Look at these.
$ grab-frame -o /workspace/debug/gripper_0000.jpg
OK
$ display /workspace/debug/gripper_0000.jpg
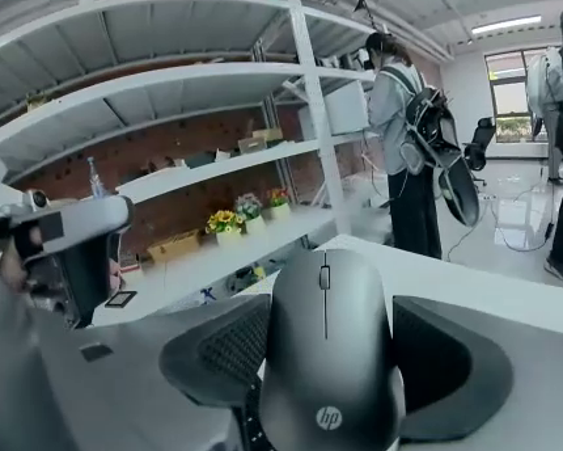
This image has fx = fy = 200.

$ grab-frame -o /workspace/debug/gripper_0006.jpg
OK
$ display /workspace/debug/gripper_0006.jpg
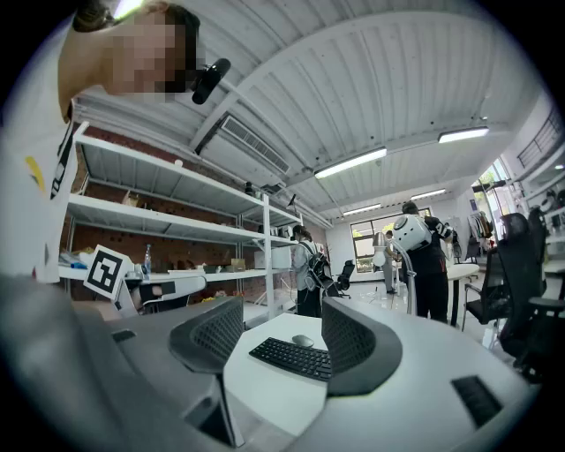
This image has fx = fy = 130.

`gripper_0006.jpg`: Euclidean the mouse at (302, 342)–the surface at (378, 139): 2.76 m.
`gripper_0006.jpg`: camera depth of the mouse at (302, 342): 0.44 m.
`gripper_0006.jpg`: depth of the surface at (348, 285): 2.95 m.
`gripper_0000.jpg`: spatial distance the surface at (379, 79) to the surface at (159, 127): 1.37 m.
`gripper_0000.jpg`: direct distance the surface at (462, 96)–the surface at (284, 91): 4.32 m.
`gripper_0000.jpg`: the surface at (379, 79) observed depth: 0.72 m.
